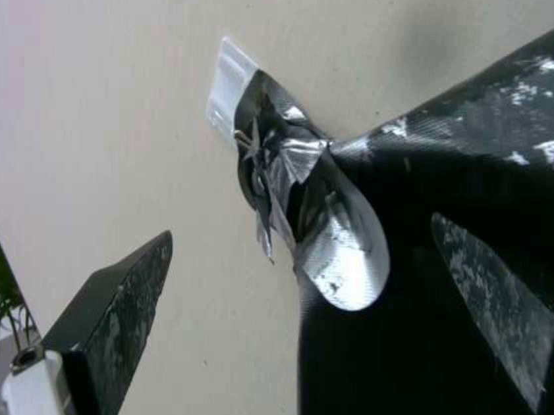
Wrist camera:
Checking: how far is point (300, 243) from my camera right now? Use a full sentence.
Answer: From where the picture was taken, point (300, 243) is about 134 mm away.
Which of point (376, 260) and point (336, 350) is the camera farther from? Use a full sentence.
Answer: Looking at point (376, 260) and point (336, 350), the one further back is point (336, 350).
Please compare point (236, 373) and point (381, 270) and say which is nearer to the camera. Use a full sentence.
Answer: Checking point (236, 373) against point (381, 270), the one with less depth is point (381, 270).
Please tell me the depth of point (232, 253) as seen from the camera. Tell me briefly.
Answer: The camera depth at point (232, 253) is 205 mm.
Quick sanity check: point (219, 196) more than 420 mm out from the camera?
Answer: nope
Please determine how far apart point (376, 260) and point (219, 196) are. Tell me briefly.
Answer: The 3D distance between point (376, 260) and point (219, 196) comes to 116 mm.
